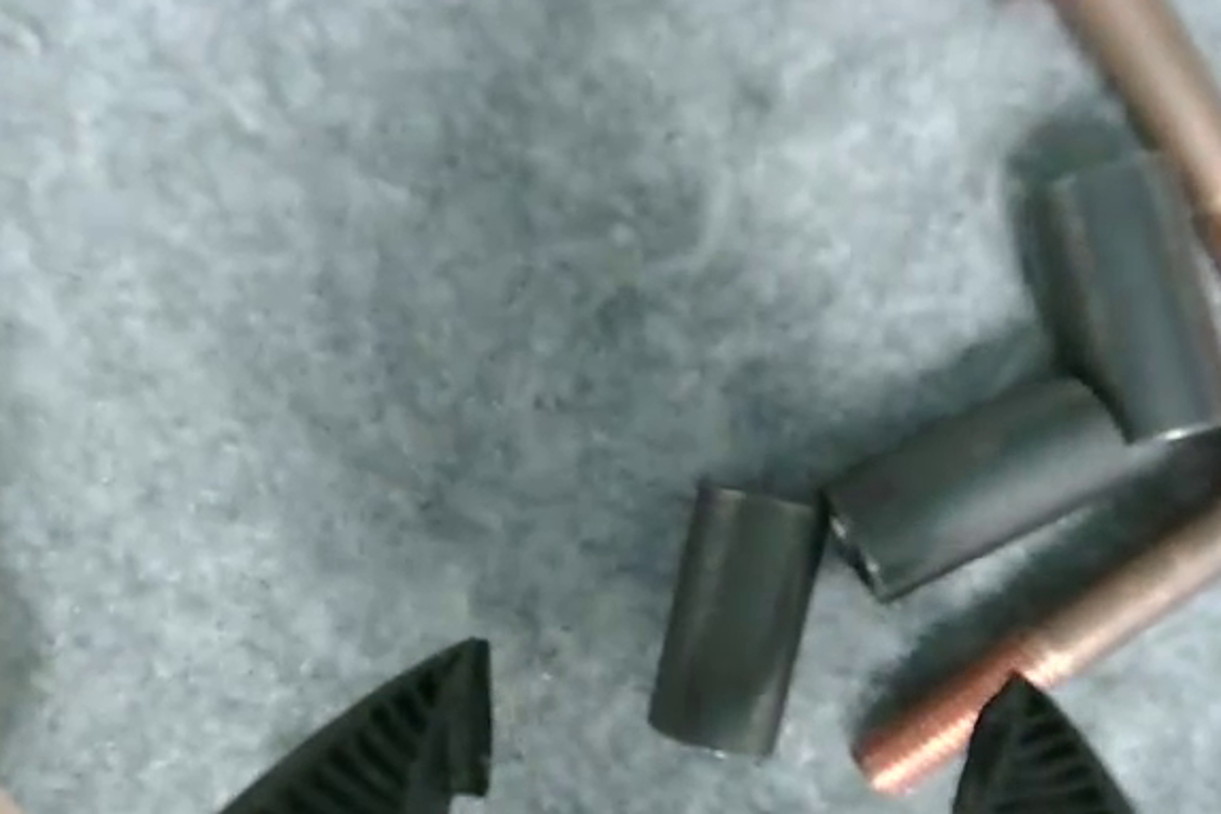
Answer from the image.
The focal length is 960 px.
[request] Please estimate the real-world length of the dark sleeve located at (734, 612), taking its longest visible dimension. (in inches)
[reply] I make the dark sleeve located at (734, 612) about 1.3 inches.
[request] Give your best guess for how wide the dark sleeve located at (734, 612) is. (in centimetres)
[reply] Approximately 1.7 centimetres.
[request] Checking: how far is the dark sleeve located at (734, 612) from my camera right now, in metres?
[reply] 0.122 metres or so.
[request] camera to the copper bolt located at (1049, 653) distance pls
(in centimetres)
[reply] Around 12.4 centimetres.
